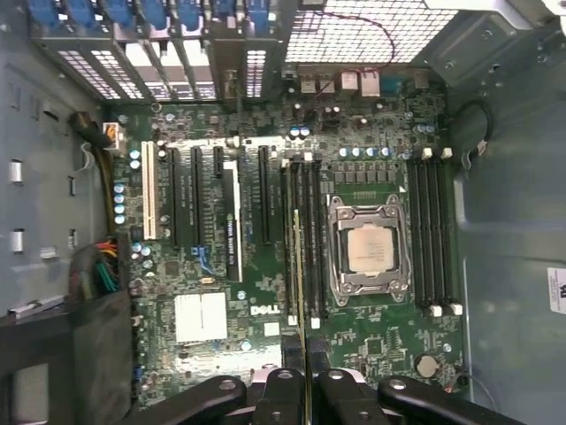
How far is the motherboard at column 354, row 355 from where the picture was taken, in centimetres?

32.9 cm.

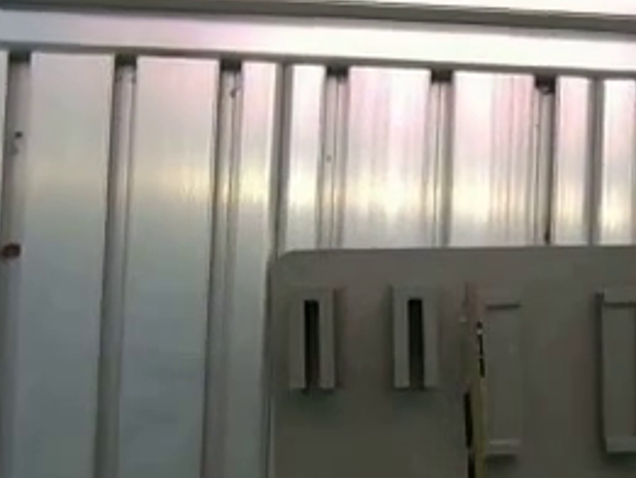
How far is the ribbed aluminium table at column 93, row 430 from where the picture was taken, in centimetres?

36.8 cm.

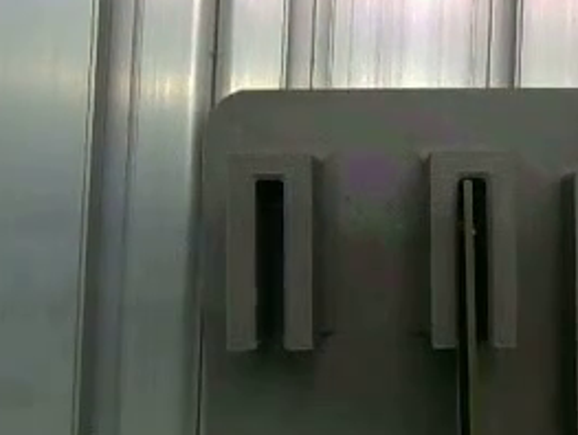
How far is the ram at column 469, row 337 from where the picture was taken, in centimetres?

15.2 cm.

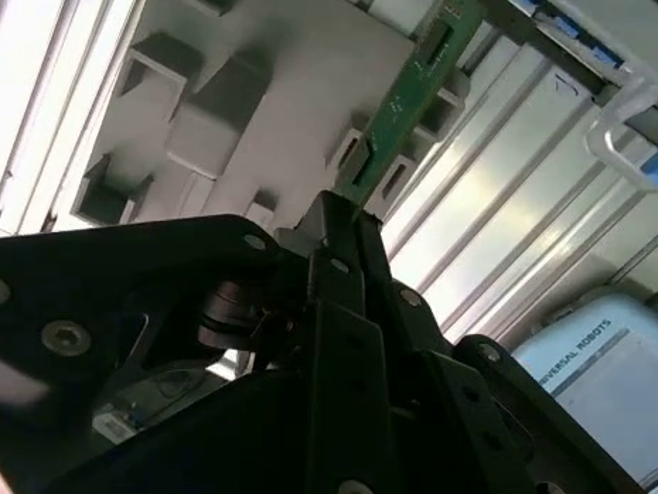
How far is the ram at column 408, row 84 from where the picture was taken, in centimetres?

17.0 cm.

